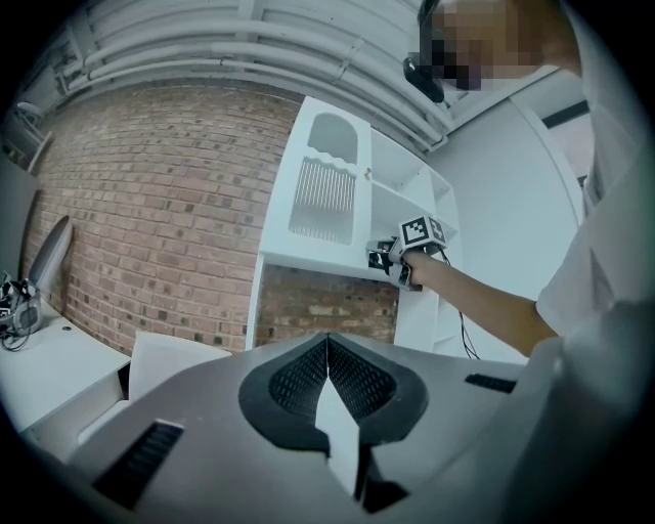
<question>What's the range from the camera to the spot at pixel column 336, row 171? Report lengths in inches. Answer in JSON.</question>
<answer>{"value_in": 17.6}</answer>
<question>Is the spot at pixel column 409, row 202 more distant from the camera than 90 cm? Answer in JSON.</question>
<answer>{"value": false}</answer>
